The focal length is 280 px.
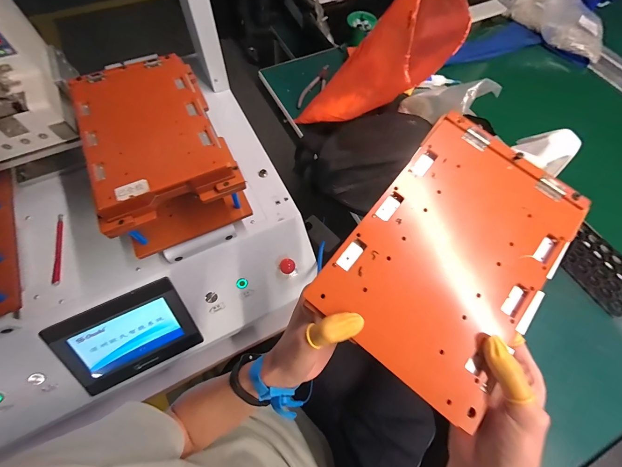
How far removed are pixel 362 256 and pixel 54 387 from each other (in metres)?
0.57

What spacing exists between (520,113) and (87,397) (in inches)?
51.56

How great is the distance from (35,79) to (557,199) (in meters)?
0.67

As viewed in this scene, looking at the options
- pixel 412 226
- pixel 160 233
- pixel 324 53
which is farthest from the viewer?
pixel 324 53

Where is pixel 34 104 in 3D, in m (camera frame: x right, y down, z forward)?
(-0.398, -0.185, 0.393)

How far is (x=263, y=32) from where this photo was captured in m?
1.55

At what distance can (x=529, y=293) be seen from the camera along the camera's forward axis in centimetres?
25.4

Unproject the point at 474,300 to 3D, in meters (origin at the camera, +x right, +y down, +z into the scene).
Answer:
(0.142, 0.059, 0.249)

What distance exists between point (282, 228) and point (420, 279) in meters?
0.32

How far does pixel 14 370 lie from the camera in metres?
0.43

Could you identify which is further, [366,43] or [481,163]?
[366,43]

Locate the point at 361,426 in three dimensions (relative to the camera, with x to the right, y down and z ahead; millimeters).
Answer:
(89, 341, 500)

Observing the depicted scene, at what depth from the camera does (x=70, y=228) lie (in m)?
0.49

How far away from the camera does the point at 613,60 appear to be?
0.76 m

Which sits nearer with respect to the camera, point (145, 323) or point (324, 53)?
point (145, 323)

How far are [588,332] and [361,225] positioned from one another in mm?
526

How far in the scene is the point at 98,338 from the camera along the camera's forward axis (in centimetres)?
45.6

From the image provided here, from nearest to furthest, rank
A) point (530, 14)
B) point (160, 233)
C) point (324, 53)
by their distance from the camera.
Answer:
point (160, 233), point (324, 53), point (530, 14)

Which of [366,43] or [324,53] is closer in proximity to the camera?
[366,43]

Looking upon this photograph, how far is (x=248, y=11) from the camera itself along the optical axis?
1.56m

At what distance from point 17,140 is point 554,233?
0.70 metres

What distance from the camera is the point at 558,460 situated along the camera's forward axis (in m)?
0.40

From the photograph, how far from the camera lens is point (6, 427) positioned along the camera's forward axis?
44.6cm
